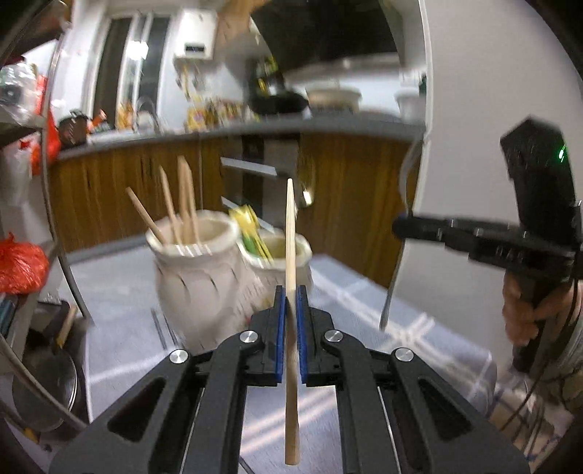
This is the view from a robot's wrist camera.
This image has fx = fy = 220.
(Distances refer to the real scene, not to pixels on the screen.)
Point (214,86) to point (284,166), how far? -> approximately 162.2 cm
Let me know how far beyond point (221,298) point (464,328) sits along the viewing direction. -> approximately 9.8 cm
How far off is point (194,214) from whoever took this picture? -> approximately 21.0 cm
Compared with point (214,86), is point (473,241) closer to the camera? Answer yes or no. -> yes
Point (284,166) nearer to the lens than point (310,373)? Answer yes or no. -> no
